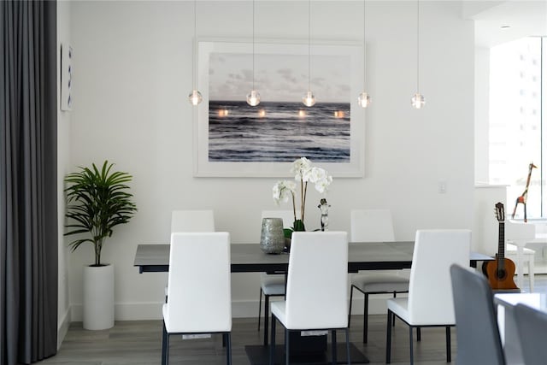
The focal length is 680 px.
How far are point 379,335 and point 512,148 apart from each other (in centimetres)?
383

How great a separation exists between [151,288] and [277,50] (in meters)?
2.28

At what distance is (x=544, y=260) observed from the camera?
791cm

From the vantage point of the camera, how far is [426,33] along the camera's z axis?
597 cm

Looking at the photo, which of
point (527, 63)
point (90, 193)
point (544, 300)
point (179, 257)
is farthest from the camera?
point (527, 63)

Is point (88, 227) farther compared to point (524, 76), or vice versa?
point (524, 76)

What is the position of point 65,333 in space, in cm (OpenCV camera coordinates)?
(-159, 116, 520)

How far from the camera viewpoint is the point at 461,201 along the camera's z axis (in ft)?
19.9

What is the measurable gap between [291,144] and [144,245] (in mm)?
1652

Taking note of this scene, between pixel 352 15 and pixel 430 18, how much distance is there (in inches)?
27.5

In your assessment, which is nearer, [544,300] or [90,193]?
[544,300]

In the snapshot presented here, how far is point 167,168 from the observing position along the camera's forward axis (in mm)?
5699

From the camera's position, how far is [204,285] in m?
3.77

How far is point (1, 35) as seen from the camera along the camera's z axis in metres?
3.97

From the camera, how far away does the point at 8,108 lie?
404 cm

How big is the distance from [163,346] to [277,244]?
3.13ft

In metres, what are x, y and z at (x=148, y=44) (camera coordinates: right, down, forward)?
(-1.04, -1.14, 5.65)

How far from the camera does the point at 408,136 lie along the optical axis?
5973 mm

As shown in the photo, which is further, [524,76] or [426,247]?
[524,76]

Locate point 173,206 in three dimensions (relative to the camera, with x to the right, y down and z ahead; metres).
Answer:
(-0.84, 0.20, 5.70)

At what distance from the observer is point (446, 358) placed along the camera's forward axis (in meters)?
4.61

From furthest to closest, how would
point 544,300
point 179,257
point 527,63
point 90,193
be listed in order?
1. point 527,63
2. point 90,193
3. point 179,257
4. point 544,300

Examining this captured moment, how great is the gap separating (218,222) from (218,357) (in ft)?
4.66
